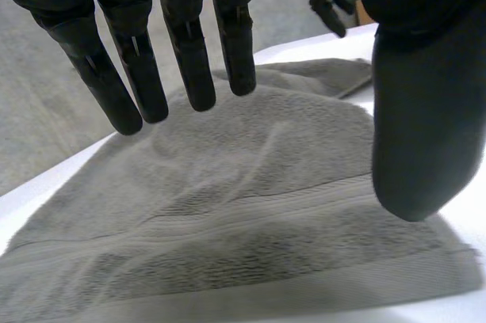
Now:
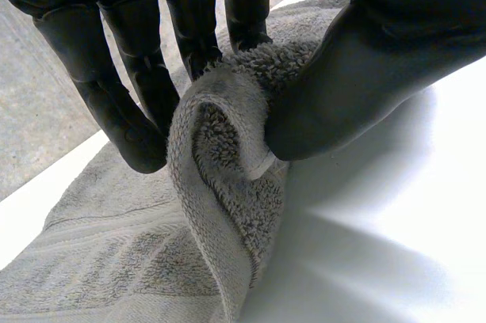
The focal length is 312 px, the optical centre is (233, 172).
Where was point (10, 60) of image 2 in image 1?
out of view
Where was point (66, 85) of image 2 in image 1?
[40, 113]
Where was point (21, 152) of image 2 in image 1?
out of view
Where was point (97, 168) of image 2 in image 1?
[65, 196]
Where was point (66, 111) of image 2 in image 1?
[37, 137]
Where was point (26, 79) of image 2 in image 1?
[1, 104]
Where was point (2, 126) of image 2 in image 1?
out of view
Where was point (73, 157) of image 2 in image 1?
[39, 183]
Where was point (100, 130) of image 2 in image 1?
[69, 157]
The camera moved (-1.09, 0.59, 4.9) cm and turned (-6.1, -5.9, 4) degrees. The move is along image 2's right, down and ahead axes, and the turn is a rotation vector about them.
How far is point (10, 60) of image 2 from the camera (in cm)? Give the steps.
Same point in image 1: out of view, so can't triangulate
Estimated depth ≈ 53.8 cm
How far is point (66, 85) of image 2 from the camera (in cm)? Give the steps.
Same point in image 1: (40, 113)
Lens distortion: small
Corrected for the turn = (40, 113) rotated by (6.1, 5.9, -4) degrees = (74, 94)
Parallax in y = 94 − 85 = 9 px, too small to triangulate
Estimated depth ≈ 59.3 cm
